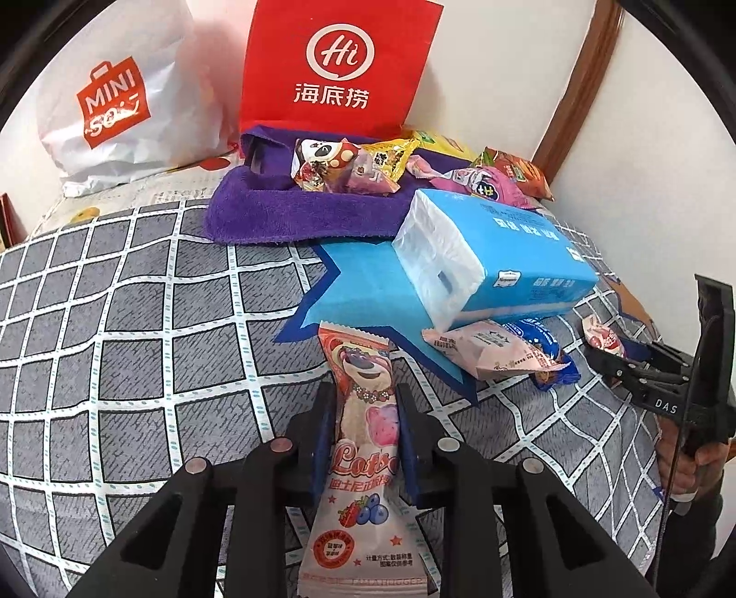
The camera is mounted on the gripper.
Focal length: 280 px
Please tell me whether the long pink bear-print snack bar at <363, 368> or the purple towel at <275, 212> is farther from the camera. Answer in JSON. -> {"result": "purple towel"}
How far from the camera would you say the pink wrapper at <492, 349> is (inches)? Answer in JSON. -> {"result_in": 5.1}
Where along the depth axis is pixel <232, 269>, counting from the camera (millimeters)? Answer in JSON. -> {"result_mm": 161}
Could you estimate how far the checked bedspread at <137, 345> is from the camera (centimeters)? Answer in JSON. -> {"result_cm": 11.2}
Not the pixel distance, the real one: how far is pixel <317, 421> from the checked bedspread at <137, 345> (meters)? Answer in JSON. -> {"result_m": 0.106}
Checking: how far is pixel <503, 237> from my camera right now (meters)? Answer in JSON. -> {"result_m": 0.150}
